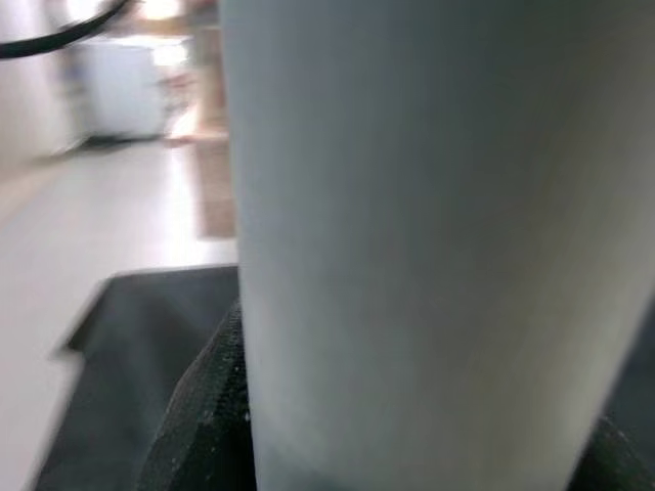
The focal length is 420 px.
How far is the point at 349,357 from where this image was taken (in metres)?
0.06

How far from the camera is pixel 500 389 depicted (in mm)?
57

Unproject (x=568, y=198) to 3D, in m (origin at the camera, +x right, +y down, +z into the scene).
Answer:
(0.027, -0.005, 0.047)

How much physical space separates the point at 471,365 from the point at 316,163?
3.4 cm

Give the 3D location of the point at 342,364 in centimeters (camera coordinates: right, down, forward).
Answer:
(0.2, 1.7, 5.8)

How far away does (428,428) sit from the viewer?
0.06 m

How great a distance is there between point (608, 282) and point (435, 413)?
0.095ft

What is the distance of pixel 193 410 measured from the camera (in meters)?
0.06

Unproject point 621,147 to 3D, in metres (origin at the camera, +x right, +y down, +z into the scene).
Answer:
(0.032, -0.010, 0.045)

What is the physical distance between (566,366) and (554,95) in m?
0.04

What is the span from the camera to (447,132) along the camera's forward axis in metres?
0.04

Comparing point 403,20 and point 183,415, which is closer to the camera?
point 403,20

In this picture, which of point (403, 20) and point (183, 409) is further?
point (183, 409)

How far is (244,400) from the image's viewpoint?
0.209ft

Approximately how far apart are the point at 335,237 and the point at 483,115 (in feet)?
0.07

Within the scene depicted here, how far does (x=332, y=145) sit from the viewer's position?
47 mm

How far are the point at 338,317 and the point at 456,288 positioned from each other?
0.02 meters

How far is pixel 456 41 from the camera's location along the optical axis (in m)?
0.04

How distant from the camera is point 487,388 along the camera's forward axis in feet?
0.19

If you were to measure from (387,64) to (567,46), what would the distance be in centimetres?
1.8
